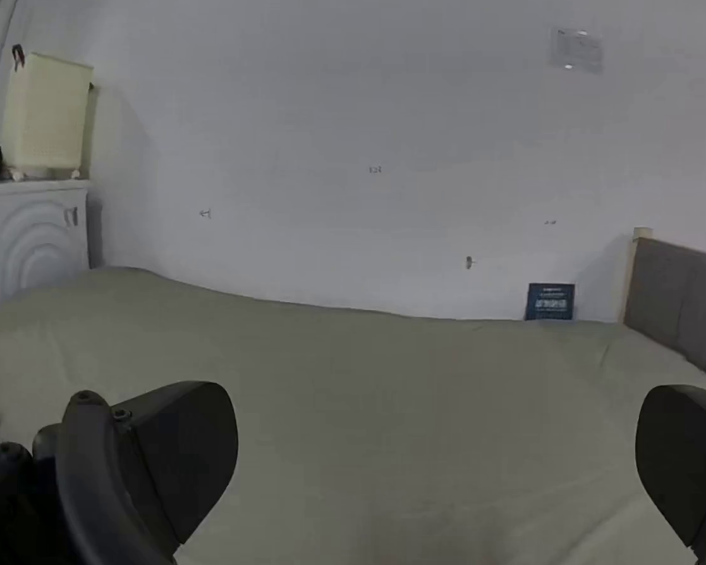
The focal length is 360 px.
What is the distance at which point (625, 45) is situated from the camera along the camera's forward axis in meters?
0.805

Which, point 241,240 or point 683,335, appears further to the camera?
point 241,240

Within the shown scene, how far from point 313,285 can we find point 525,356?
734mm

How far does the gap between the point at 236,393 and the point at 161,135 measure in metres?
1.120

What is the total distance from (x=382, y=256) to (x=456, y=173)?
366 mm

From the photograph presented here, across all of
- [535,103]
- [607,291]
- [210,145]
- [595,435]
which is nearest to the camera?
[595,435]

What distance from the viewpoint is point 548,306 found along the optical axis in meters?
1.122

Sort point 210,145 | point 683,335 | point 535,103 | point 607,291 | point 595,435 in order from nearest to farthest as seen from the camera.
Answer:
point 595,435, point 683,335, point 535,103, point 607,291, point 210,145

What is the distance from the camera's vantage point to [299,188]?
119.7cm

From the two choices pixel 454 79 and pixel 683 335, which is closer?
pixel 683 335

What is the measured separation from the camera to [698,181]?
2.818 ft

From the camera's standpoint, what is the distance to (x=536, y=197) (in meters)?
1.037

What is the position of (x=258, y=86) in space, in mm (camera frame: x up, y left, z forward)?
(669, 369, 1140)

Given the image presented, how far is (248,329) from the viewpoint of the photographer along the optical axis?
38.76 inches

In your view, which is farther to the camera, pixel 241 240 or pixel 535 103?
pixel 241 240

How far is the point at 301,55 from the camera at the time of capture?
1.081m

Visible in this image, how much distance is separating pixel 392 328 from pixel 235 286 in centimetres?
63.4

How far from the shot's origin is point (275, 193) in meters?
1.220

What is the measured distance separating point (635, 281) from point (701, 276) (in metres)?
0.335

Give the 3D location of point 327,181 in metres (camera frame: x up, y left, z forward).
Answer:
(0.331, 0.091, 1.170)

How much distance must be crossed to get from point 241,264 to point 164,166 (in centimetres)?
51.5

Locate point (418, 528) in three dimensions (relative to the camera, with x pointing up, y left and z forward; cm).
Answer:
(-31.8, -6.1, 39.5)

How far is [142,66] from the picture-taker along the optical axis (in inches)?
48.29
